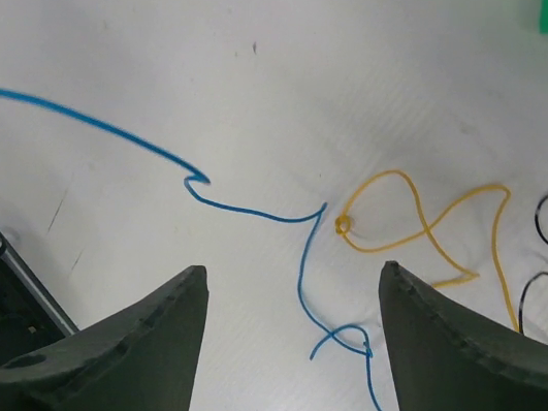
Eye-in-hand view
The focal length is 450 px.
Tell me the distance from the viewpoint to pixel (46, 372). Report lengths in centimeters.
That's 6 centimeters.
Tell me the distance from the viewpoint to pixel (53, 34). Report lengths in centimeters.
The depth is 36 centimeters.
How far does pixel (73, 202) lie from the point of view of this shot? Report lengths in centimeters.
Approximately 37 centimeters.
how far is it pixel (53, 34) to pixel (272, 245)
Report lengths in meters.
About 0.25 meters apart.
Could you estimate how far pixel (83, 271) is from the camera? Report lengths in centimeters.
I'd say 37 centimeters.
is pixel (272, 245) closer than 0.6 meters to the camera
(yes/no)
Yes.
